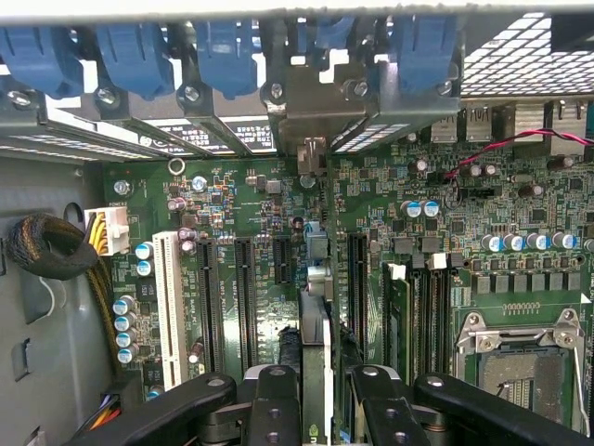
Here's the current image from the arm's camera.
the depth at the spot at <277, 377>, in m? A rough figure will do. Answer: Roughly 0.10m.
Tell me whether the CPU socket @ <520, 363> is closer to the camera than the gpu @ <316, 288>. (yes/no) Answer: No.
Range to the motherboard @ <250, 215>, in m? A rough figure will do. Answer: Its depth is about 0.20m.
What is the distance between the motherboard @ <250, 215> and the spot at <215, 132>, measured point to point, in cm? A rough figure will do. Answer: Close to 9cm.
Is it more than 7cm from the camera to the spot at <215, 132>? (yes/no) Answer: Yes.
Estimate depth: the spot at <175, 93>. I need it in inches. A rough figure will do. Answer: 3in or so.
